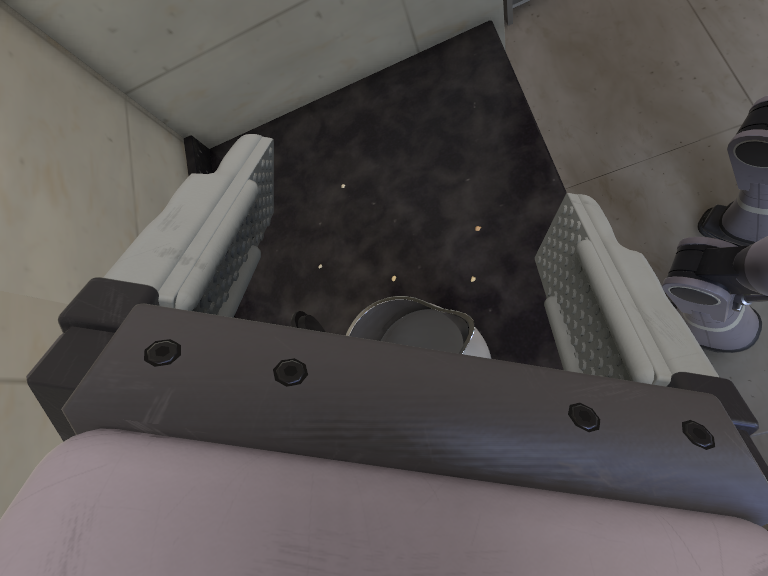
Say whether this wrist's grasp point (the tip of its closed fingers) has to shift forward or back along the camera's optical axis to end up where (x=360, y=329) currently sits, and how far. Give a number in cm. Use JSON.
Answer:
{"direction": "forward", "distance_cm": 33.7}

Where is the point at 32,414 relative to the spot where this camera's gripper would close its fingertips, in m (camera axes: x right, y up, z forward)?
(-0.329, -0.144, 0.251)

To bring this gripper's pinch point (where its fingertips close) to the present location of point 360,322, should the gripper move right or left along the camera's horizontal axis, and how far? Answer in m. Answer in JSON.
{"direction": "left", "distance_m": 0.035}

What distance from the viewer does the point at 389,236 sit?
0.682 metres

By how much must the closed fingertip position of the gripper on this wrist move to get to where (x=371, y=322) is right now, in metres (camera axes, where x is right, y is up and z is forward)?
(-0.025, -0.069, 0.359)

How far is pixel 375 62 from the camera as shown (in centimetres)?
73.9

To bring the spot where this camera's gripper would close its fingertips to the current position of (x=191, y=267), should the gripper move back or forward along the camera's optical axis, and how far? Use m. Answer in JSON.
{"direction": "back", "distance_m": 0.061}

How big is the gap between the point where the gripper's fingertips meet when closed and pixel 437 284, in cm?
49.7

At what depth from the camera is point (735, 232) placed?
1.117m

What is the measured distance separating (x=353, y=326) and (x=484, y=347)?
185 mm

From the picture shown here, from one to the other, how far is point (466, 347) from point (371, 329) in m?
0.140

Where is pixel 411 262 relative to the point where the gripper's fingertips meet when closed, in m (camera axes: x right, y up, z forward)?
(0.031, 0.009, 0.512)

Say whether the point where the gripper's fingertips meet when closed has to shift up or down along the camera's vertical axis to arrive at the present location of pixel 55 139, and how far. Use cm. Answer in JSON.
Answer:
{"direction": "up", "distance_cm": 14.7}

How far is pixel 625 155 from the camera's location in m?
1.355

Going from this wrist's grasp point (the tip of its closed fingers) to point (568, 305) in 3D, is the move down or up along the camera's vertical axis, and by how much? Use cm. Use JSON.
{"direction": "down", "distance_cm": 3.4}

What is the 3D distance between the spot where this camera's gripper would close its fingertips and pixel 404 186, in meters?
0.560

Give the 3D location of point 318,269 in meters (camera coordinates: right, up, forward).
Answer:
(-0.105, 0.030, 0.706)

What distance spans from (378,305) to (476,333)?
0.150 meters

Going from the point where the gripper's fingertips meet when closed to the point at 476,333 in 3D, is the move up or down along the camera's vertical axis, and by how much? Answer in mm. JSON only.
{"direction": "down", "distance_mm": 85}

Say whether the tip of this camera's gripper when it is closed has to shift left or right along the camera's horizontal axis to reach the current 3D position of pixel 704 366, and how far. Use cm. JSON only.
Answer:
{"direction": "right", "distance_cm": 5.6}
